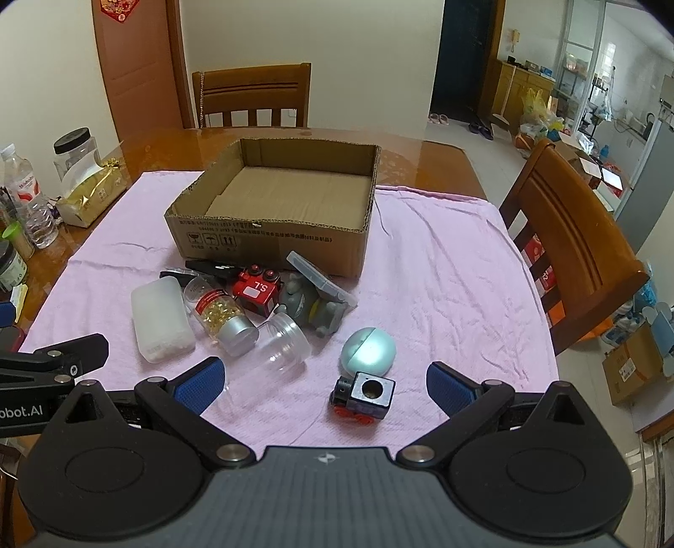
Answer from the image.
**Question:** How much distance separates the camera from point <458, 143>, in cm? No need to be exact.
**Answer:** Its depth is about 248 cm.

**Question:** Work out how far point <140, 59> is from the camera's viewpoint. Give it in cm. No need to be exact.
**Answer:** 128 cm, roughly.

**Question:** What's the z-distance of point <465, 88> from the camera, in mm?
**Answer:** 2985 mm.

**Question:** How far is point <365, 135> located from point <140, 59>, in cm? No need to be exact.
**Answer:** Straight line: 174 cm.

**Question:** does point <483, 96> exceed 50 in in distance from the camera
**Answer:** Yes

